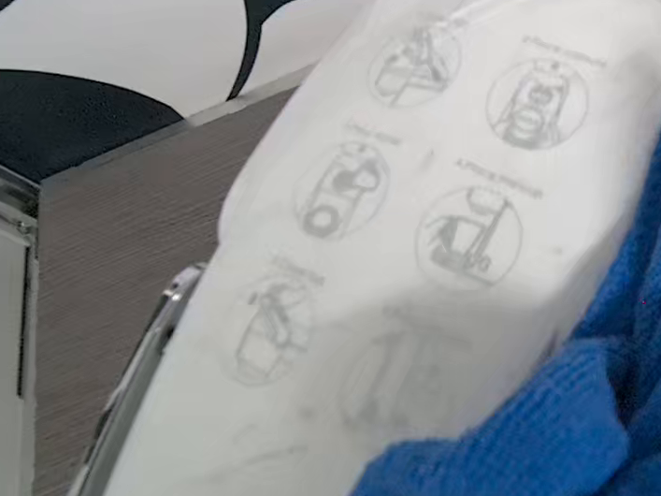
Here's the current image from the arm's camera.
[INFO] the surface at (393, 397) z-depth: 12cm
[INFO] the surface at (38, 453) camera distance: 49cm
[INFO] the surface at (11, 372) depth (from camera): 59cm
